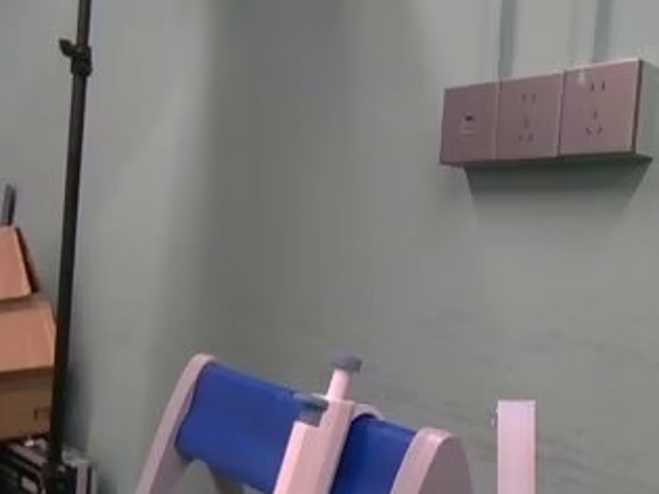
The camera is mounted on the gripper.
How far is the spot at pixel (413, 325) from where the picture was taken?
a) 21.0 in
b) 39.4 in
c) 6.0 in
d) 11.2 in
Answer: b
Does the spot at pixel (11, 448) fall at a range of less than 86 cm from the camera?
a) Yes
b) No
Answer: b
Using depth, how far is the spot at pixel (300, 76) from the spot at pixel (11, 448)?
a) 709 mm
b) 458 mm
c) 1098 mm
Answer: c
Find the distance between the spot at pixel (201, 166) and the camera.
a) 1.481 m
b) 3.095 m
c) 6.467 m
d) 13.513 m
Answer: a
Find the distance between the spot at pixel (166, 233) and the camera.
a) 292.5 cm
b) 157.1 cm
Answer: b
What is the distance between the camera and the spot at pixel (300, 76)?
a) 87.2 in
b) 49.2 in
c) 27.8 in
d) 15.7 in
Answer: b
